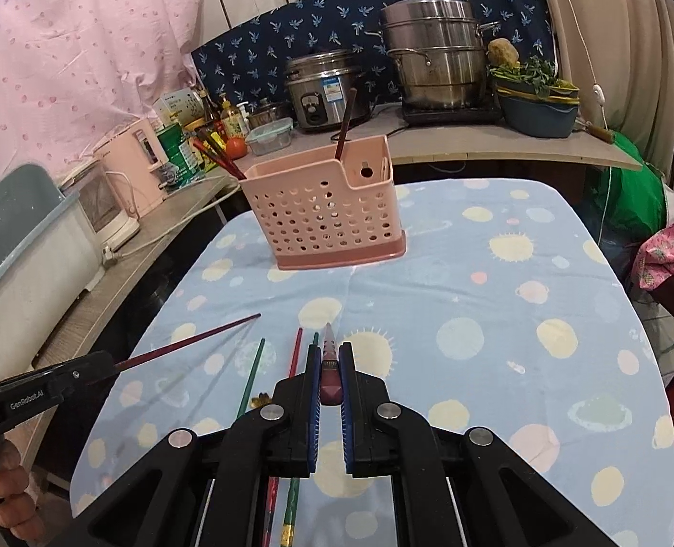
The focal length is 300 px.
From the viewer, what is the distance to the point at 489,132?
0.610 metres

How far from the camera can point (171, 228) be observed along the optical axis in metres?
0.503

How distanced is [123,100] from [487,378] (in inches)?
46.81

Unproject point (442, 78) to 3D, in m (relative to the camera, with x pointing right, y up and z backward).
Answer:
(0.266, 0.492, -0.594)

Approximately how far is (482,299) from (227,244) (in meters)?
0.453

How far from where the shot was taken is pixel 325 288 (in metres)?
0.371

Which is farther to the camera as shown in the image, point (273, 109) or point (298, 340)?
point (273, 109)

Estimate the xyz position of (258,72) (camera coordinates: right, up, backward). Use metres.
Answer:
(-0.318, 0.836, -0.997)

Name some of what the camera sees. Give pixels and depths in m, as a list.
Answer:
- rice cooker [325, 89]: 0.752 m
- bench [497, 304]: 0.277 m
- steel steamer pot [435, 55]: 0.551 m

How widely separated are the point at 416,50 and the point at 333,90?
0.286 metres

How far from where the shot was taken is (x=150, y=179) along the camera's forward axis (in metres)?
0.660

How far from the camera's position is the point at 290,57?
3.052ft

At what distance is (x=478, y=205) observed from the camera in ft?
1.394

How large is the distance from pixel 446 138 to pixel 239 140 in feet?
2.113

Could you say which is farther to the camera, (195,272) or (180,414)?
(195,272)

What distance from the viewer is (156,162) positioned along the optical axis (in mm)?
652

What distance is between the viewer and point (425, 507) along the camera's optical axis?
1.65 inches

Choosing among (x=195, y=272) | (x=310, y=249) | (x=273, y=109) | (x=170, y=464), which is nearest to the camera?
(x=170, y=464)
